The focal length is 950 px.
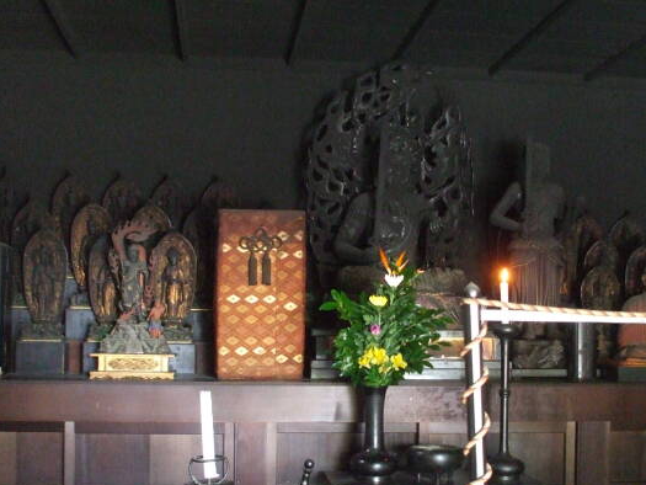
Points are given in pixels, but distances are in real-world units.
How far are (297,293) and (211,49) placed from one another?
148 cm

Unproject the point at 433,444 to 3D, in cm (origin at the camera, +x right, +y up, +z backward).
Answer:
(44, -81, -376)

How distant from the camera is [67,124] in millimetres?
5026

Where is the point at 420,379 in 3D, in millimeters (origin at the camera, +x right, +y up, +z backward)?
(429, -606, -4162)

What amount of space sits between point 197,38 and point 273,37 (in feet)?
1.25

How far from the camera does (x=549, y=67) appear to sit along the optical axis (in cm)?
519

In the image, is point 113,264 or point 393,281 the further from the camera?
point 113,264

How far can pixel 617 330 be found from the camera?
15.5 ft

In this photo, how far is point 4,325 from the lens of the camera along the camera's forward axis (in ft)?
14.4

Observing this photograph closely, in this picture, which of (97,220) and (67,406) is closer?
(67,406)

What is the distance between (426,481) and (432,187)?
183cm

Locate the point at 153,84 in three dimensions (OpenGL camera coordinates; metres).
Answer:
(-0.89, 0.83, -5.10)

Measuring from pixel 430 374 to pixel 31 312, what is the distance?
1921 mm

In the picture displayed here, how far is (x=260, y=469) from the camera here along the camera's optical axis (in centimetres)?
401

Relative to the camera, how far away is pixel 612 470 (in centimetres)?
416

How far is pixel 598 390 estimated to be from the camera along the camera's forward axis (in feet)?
13.5

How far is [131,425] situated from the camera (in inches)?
160

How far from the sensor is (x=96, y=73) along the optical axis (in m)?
5.08

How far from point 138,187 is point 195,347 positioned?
95cm

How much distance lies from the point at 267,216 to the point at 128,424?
1.09 meters
